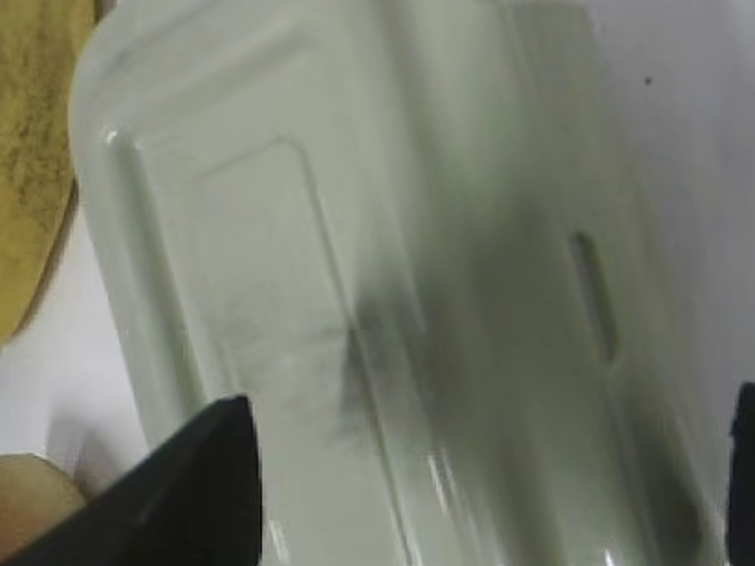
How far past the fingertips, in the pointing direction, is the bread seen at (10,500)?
The approach-axis offset between the TCP and the bread seen at (10,500) is 0.118 m.
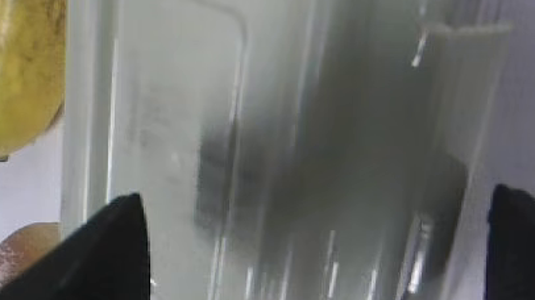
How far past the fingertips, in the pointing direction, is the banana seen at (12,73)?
The approach-axis offset between the TCP and the banana seen at (12,73) is 0.123 m.
